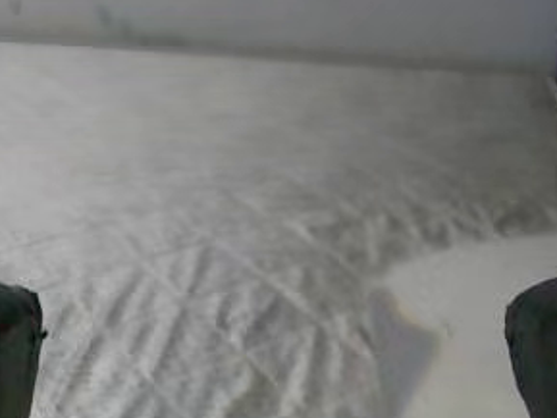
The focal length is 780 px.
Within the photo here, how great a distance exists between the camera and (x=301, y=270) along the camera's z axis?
2.835 ft

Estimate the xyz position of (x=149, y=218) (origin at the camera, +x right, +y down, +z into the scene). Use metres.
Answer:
(-0.157, 0.012, 0.946)

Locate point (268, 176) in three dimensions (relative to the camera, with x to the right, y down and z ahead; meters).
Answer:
(-0.014, -0.042, 1.055)

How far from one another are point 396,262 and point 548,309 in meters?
0.791

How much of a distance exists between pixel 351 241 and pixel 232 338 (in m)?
0.224

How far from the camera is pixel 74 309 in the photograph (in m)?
0.784

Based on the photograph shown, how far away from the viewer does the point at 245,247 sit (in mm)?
898

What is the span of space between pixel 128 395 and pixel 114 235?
0.271 m

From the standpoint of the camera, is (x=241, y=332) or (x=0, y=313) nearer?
(x=0, y=313)

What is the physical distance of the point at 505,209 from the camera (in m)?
1.000

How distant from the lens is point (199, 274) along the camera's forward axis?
84.7 cm

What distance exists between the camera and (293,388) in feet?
2.301

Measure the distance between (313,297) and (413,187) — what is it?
283 mm

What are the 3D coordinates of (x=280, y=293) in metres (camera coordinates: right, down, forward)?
(0.001, 0.089, 0.823)

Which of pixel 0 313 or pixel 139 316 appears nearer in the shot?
pixel 0 313

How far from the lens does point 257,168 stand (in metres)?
1.077

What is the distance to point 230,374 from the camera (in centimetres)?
71.1

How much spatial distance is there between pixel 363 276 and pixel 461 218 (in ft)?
0.600

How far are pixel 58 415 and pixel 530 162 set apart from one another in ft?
2.428

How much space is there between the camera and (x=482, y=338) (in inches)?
21.54
